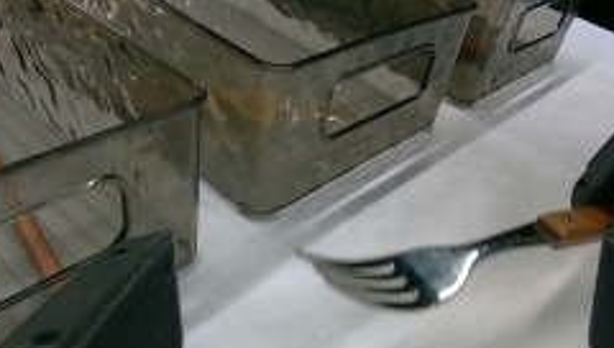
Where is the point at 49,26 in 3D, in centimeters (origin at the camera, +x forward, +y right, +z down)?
(24.3, -10.6, -6.0)

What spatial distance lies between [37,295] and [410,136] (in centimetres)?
21.7

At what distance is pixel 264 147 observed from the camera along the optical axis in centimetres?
22.8

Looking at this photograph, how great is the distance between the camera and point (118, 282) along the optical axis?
0.079 m

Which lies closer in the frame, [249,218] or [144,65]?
[144,65]

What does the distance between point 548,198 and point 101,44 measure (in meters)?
0.234

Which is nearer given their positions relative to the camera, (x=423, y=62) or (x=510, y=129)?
(x=423, y=62)

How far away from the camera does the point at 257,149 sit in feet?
0.755

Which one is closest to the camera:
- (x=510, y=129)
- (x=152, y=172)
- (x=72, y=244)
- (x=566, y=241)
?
(x=152, y=172)

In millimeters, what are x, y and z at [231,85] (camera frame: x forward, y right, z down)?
(223, -29, -34)

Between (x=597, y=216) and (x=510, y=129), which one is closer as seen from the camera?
(x=597, y=216)

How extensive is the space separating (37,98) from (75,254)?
0.327 feet

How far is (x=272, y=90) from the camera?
0.211 metres

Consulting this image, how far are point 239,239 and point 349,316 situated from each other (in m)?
0.059

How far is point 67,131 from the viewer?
0.882 ft

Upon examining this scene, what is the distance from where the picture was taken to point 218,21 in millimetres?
413

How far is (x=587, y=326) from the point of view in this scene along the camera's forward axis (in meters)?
0.226

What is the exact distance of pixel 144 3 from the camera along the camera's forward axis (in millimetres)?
244

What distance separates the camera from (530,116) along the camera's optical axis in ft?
1.228

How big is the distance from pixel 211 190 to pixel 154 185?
79mm

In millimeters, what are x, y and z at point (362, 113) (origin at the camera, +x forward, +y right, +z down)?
(336, 33, -36)

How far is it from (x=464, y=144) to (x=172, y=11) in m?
0.185

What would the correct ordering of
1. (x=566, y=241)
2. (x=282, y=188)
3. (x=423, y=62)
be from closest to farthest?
(x=566, y=241), (x=282, y=188), (x=423, y=62)
